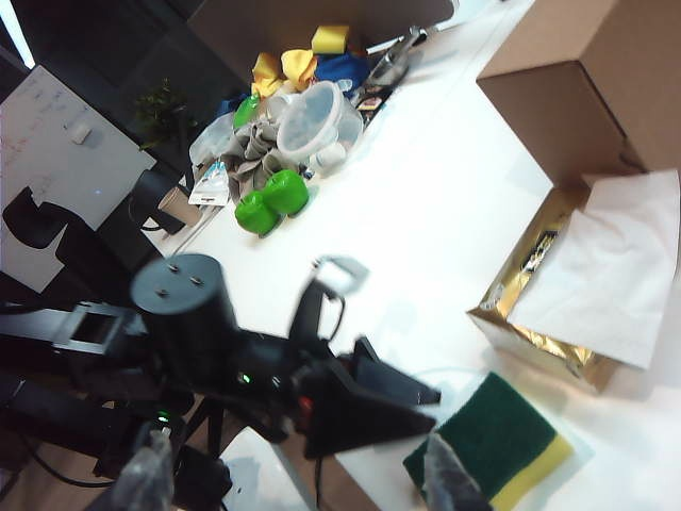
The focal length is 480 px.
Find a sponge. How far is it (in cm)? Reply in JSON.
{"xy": [500, 441], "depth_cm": 33.4}
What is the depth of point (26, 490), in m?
3.098
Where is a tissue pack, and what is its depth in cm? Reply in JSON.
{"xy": [553, 309], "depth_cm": 32.8}
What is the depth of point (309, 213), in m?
0.868
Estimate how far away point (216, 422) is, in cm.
203.1
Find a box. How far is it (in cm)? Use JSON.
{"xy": [575, 86], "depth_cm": 29.8}
